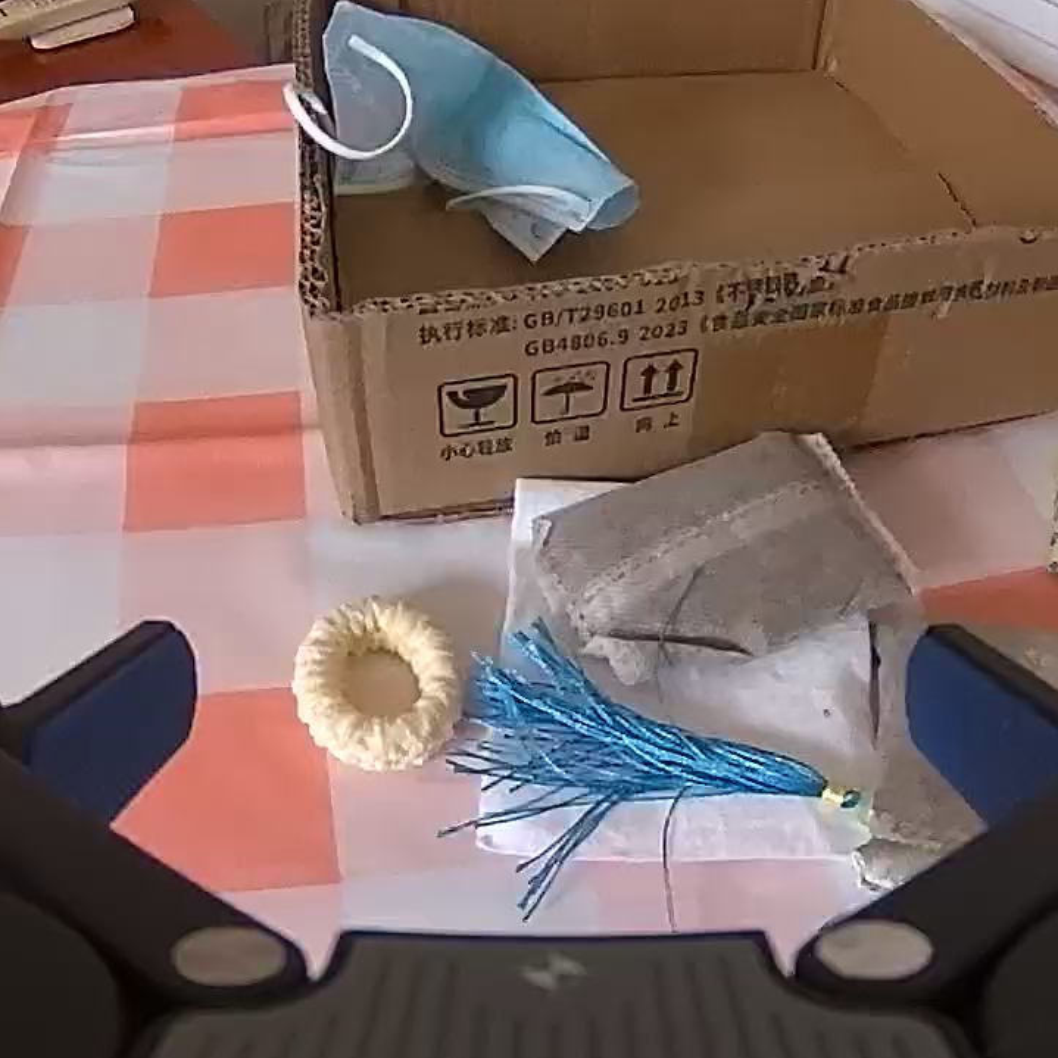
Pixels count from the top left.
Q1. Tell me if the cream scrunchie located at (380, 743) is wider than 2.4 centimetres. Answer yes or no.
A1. yes

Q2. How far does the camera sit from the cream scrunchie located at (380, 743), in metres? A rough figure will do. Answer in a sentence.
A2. In camera coordinates, the cream scrunchie located at (380, 743) has a depth of 0.25 metres.

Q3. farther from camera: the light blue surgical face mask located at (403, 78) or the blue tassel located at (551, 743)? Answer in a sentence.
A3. Of the light blue surgical face mask located at (403, 78) and the blue tassel located at (551, 743), the one sitting further away is the light blue surgical face mask.

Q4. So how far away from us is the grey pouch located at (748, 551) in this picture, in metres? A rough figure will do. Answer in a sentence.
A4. The distance from the camera to the grey pouch located at (748, 551) is 0.28 metres.

